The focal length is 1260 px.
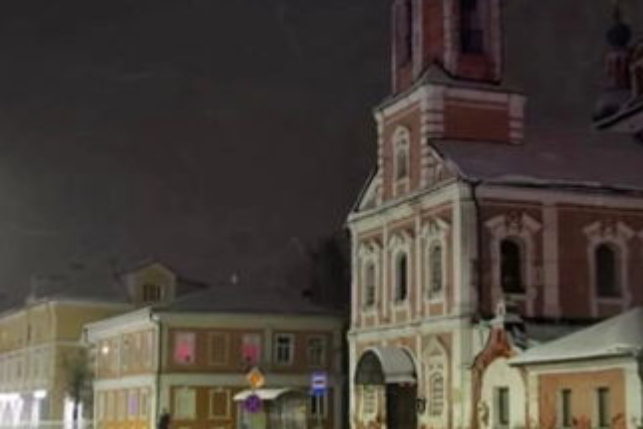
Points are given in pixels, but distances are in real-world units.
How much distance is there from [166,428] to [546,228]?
1766 centimetres

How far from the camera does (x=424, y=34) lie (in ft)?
153

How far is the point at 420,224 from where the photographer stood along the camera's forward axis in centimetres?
4453

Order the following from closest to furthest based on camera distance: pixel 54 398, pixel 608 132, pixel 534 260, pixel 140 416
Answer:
1. pixel 534 260
2. pixel 608 132
3. pixel 140 416
4. pixel 54 398

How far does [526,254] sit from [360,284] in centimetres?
896

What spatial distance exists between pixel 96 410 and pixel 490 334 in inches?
1418

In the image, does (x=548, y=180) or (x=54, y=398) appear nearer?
(x=548, y=180)

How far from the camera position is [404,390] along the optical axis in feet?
146

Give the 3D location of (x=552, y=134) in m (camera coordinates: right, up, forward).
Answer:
(8.83, 3.06, 47.96)

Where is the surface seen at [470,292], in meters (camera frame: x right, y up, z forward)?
(4.87, -2.55, 41.13)

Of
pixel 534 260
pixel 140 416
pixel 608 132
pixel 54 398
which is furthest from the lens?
pixel 54 398

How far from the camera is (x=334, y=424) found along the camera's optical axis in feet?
193

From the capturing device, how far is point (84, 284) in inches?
3142

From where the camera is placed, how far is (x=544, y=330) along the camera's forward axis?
41538 mm

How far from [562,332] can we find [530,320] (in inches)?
45.3

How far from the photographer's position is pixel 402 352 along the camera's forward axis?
146 ft

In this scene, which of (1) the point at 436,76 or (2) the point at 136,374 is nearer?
(1) the point at 436,76

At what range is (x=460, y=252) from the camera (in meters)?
41.5

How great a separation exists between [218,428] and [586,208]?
23.4m

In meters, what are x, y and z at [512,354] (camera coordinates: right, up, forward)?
(5.61, -4.12, 36.92)

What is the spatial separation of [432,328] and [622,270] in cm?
712

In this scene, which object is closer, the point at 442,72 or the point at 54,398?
the point at 442,72

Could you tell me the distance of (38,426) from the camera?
79121 millimetres
